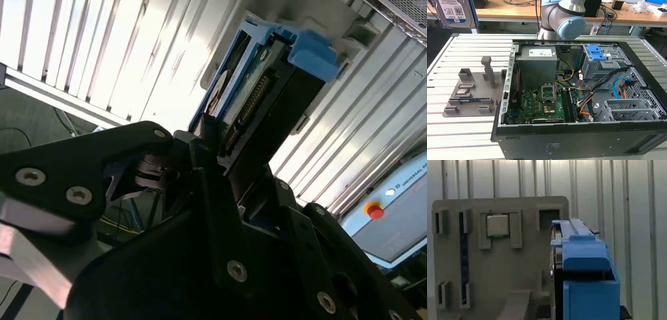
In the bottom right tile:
* **the small square silver chip near <497, 226> distance from viewpoint (inches):** 19
* **the grey plastic parts fixture near <492, 274> distance from viewpoint (inches):** 19
